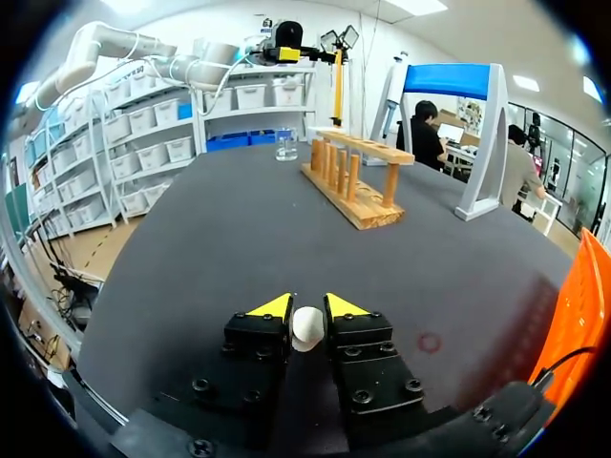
[request] Okay, the small white stopper at (x=307, y=329) versus the point at (x=221, y=269): which one's closer to the camera?
[reply] small white stopper at (x=307, y=329)
[request] Between the point at (x=456, y=301) and the point at (x=279, y=124), which is at greater depth?
[reply] point at (x=279, y=124)
[request] What's the range from the camera to the point at (x=274, y=222) in centimetres? Just the number.
[reply] 23.7
[request] What's the distance to the point at (x=201, y=120) from the camera position in centimetres? Just the number.
[reply] 151.8
[request] What depth does the camera see the point at (x=254, y=136) at in centimetres? Just the number.
[reply] 172.7
[request] Please report the distance between the lens and the point at (x=385, y=157). Report lengths in centimetres. Just the number.
[reply] 19.9
